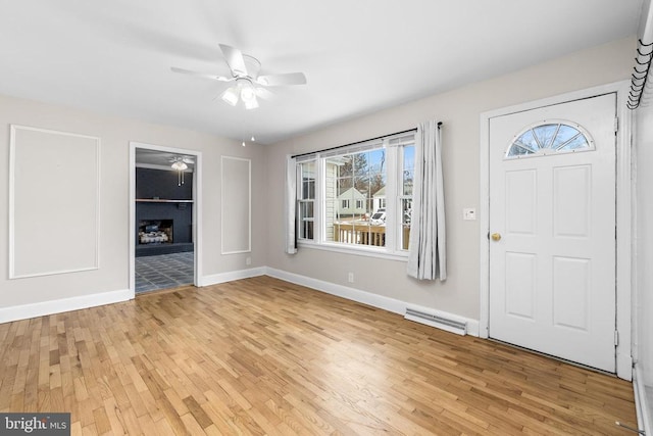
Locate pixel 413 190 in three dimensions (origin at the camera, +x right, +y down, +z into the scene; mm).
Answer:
(1007, -318, 3268)

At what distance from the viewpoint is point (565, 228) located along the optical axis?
2.37 metres

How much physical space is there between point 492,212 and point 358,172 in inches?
74.5

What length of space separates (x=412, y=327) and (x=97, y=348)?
3056 mm

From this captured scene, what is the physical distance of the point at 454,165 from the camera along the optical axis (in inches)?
119

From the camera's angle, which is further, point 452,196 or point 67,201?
point 67,201

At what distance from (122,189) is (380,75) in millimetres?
3745

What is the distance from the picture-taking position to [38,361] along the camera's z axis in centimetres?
233

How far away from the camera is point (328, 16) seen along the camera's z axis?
192cm

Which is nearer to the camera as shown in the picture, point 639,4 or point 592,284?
point 639,4

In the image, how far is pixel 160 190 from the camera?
832cm

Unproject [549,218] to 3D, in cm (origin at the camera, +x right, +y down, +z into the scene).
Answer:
(192, 0, 245)

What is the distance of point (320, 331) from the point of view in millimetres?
2979

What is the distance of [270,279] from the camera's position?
205 inches

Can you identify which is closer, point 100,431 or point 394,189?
point 100,431

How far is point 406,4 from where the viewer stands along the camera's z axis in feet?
5.91

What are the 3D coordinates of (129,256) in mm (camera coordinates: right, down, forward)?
(-2824, 555, 4051)

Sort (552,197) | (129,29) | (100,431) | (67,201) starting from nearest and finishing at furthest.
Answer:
1. (100,431)
2. (129,29)
3. (552,197)
4. (67,201)

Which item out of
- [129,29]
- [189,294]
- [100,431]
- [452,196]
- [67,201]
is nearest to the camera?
[100,431]

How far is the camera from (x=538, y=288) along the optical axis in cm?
251

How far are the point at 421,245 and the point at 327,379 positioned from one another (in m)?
1.74

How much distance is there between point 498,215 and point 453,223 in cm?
43

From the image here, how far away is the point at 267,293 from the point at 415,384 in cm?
275
